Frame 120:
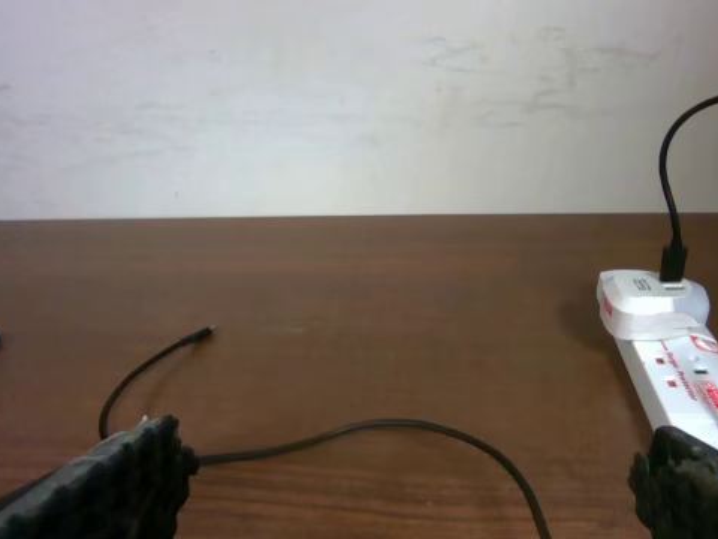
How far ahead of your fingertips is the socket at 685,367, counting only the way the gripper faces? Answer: 19.7 centimeters.
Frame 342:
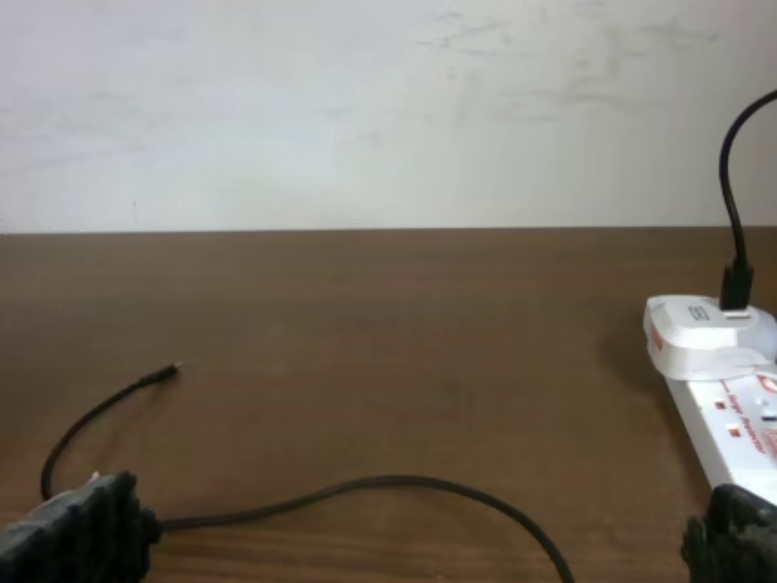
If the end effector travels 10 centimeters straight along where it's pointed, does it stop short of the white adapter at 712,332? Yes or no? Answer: Yes.
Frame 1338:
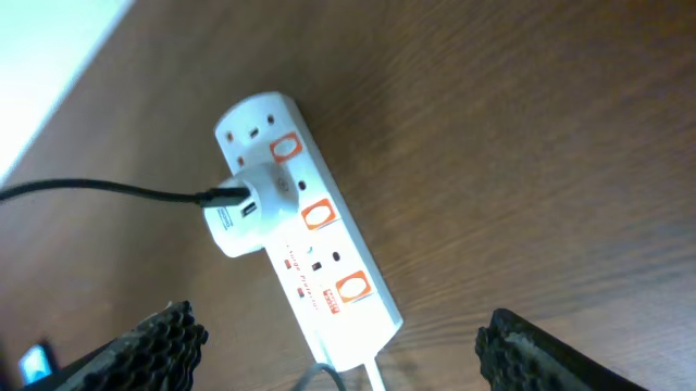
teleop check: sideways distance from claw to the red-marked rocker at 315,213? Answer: Left by 2.1 centimeters.
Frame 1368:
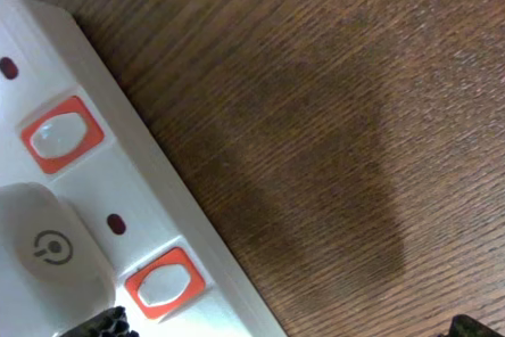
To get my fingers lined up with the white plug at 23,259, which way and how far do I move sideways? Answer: Left by 6.2 centimeters.
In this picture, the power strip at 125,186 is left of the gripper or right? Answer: Left.
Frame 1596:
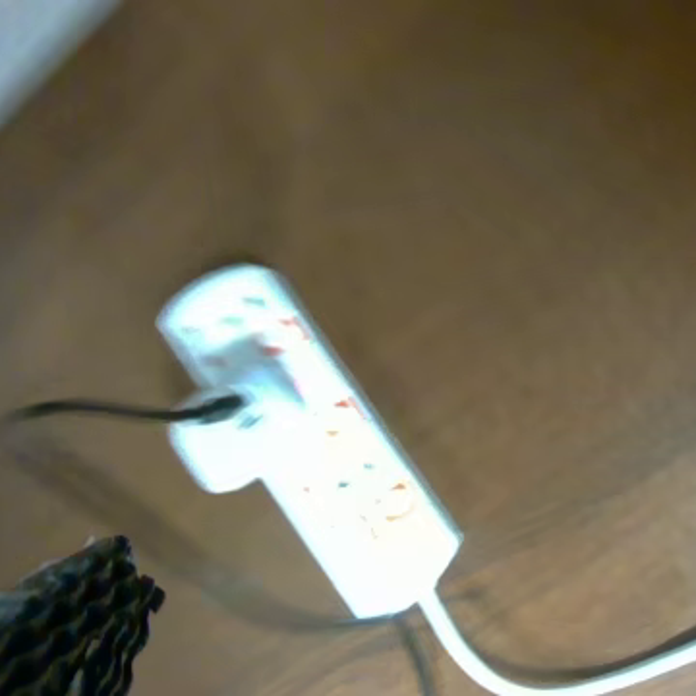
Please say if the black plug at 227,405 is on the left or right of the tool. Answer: Left.
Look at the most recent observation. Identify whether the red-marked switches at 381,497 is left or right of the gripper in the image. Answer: Left.
